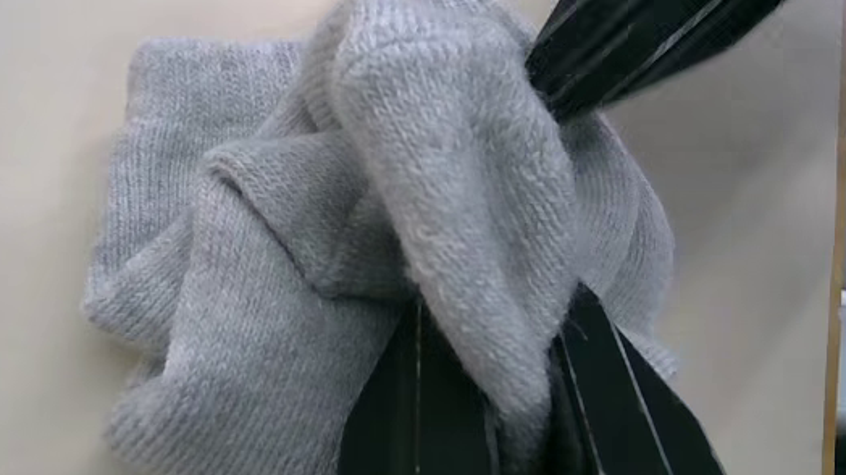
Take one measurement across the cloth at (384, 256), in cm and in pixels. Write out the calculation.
Actual size: about 9.1 cm
Opposite edges: (86, 310), (660, 208)
Apparent size = sqrt((660 - 86)^2 + (310 - 208)^2) = 583 px
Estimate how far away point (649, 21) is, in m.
0.100
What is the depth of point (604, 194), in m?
0.108
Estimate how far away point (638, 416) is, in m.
0.062
